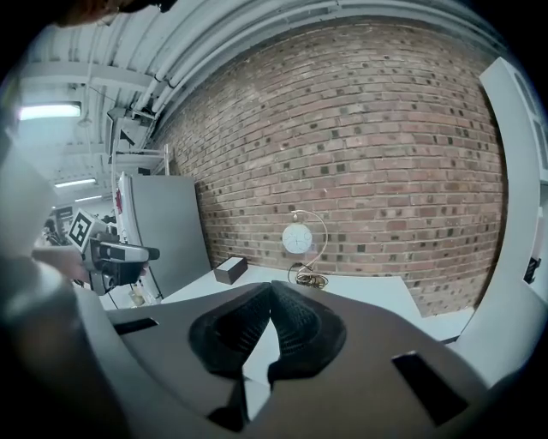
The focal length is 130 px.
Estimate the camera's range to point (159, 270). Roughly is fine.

Seen from the camera, point (159, 270) lies at a depth of 68cm.

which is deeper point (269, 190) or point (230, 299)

When point (269, 190) and point (230, 299) are compared by camera distance, the farther is point (269, 190).

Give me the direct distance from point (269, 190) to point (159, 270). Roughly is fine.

Point (269, 190) and point (159, 270) sit about 93cm from each other.

